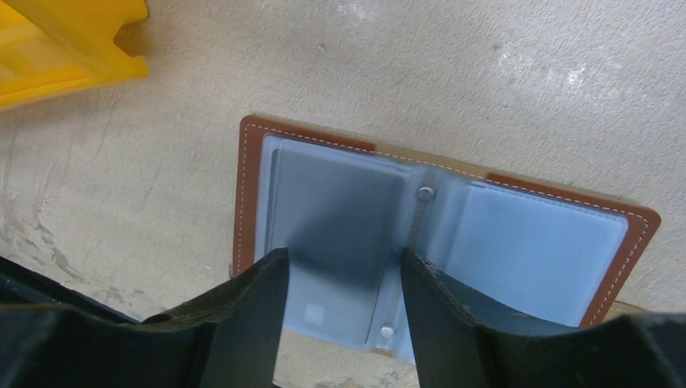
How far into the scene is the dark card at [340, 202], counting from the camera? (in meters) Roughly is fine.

It's about 0.14 m away.

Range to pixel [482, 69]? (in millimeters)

That's 122 mm.

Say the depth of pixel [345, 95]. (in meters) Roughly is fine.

Estimated at 0.14 m.

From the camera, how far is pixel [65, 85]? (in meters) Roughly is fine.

About 0.13 m.

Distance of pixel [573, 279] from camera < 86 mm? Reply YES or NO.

NO

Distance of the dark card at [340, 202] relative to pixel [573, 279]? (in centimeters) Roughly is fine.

It's about 10 cm.

